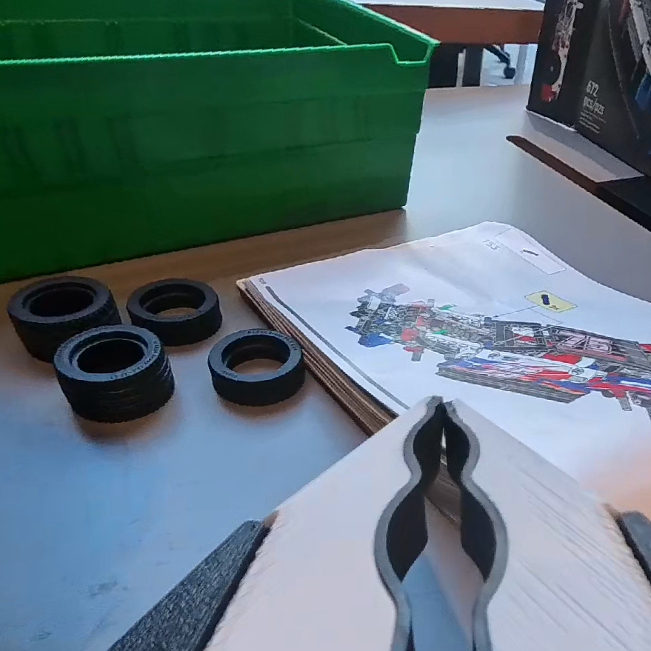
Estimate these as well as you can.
For point [337, 404] and point [560, 614], which is farther from the camera? Use a full sentence.
Of the two, point [337, 404] and point [560, 614], the farther is point [337, 404].
which of point [11, 507] and point [510, 331] does the camera see from farther away
Use a full sentence.
Of point [11, 507] and point [510, 331], the more remote from the camera is point [510, 331].
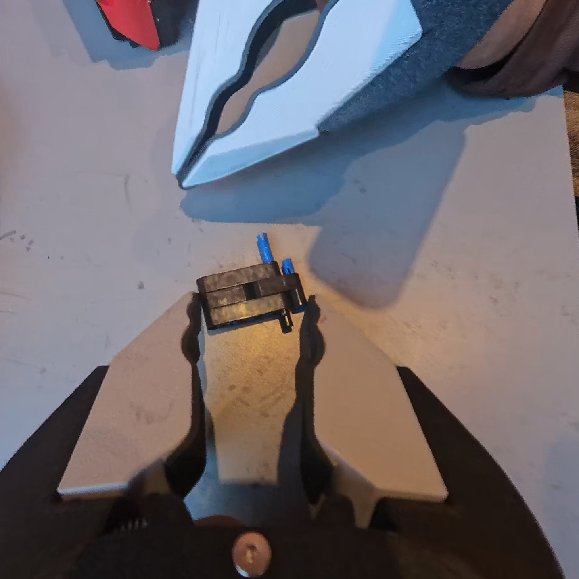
For point [396, 218] and point [78, 327], which is farther from the camera? Use a full sentence.
Of the two, point [396, 218] and point [78, 327], the farther is point [396, 218].
which of point [553, 95] and point [36, 235] does the camera see from farther away
Use a full sentence.
Of point [553, 95] and point [36, 235], the more remote from the camera is point [553, 95].
